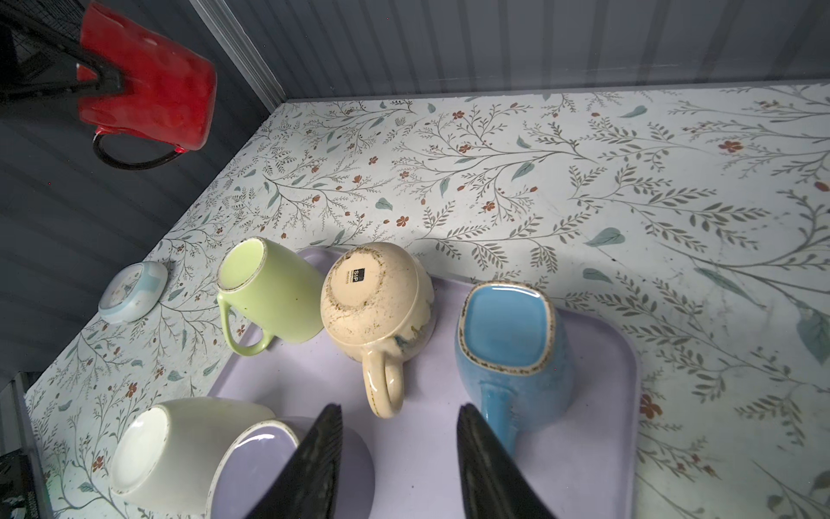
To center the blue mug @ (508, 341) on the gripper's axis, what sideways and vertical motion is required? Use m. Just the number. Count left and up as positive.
[-0.060, -0.022]
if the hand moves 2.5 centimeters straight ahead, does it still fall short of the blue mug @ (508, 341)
yes
